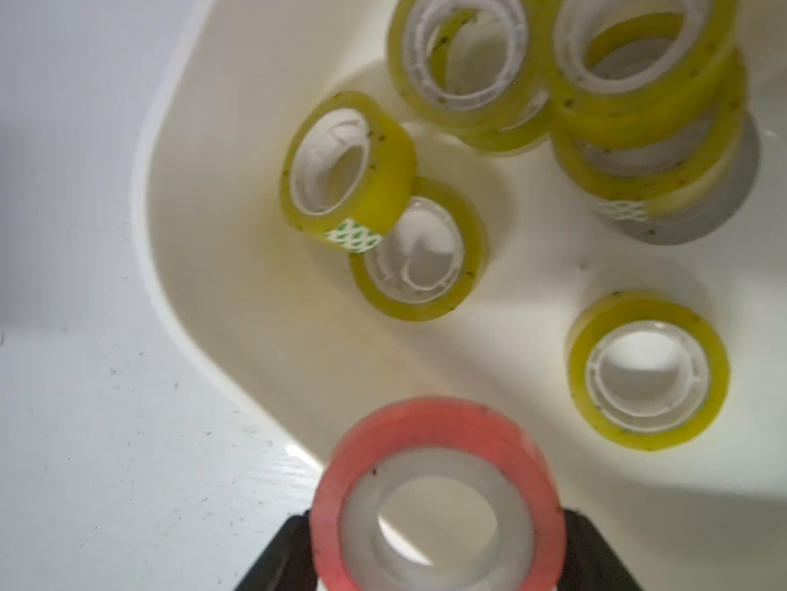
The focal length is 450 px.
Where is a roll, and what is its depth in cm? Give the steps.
Pixel: (451, 438)
Opposite edges: (311, 534), (561, 508)
Size in pixels = sqrt((561 - 311)**2 + (534 - 508)**2) = 251 px
Physical size ~ 4.8 cm
Distance = focal length * physical size / size in pixels = 450 * 4.8 / 251 = 8.6 cm
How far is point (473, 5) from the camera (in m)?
0.132
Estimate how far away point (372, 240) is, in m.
0.153
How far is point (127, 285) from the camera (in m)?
0.212
